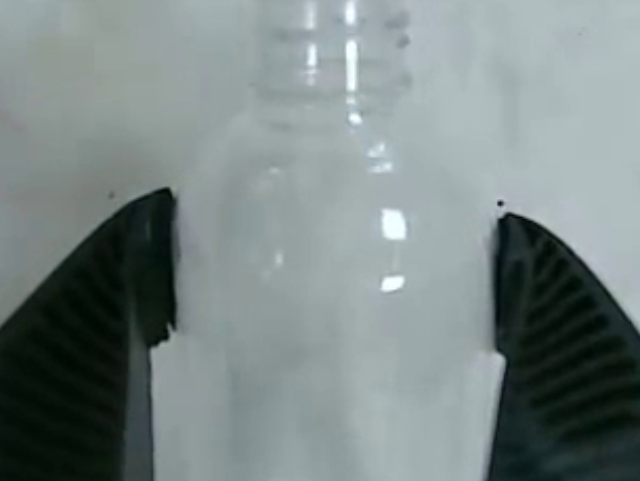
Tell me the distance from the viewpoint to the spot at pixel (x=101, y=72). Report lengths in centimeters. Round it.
16 centimeters
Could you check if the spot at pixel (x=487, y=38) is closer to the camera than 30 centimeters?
Yep
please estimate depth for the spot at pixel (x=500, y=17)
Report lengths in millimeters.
175 millimeters
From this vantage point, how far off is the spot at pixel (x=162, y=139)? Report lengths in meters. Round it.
0.17 meters
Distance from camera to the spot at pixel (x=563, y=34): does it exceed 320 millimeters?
Nope
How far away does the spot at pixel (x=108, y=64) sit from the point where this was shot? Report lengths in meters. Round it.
0.16 meters
